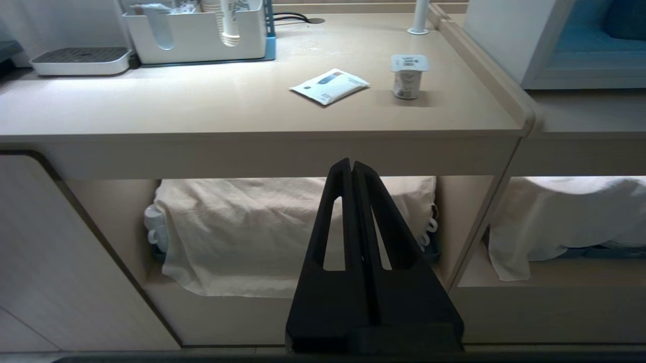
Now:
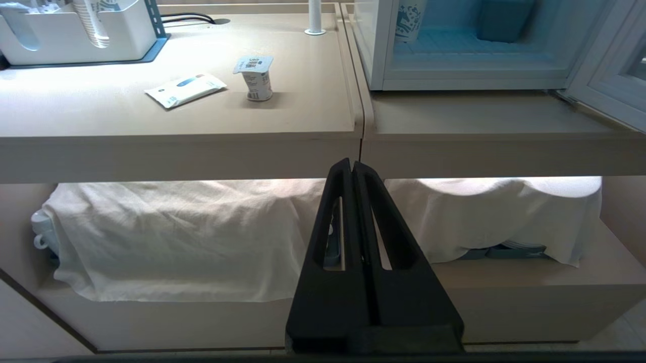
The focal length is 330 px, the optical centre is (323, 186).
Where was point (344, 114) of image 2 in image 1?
[502, 112]
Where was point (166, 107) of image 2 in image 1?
[323, 104]
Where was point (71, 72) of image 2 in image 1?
[203, 70]
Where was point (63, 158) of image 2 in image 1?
[228, 154]
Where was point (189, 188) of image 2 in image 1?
[295, 185]
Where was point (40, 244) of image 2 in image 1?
[153, 239]
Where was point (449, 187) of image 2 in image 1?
[560, 185]
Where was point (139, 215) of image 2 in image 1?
[248, 211]
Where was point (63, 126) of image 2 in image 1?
[231, 122]
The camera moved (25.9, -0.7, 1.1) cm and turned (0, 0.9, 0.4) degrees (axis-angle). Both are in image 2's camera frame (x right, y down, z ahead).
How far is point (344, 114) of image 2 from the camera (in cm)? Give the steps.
Match in image 1: (502, 112)
Lens distortion: small
With the camera's turn undone = (502, 112) rotated by (0, -0.9, -0.4) degrees = (495, 111)
Shift in x = 495 - 344 = 151 px
Pixels from centre = 495 - 323 = 172 px
Depth = (focal length · move right - pixels from centre · move ahead) / shift = (330 · 25.9 - 172 · 1.1) / 151 = (8547 - 189.2) / 151 = 8357.8 / 151 = 55.3 cm
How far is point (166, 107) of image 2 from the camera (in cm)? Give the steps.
Match in image 1: (323, 104)
Lens distortion: small
With the camera's turn undone = (323, 104) rotated by (0, -0.9, -0.4) degrees = (317, 104)
Shift in x = 317 - 166 = 151 px
Pixels from centre = 317 - 323 = -6 px
Depth = (focal length · move right - pixels from centre · move ahead) / shift = (330 · 25.9 - (-6) · 1.1) / 151 = (8547 - (-6.6)) / 151 = 8553.6 / 151 = 56.6 cm
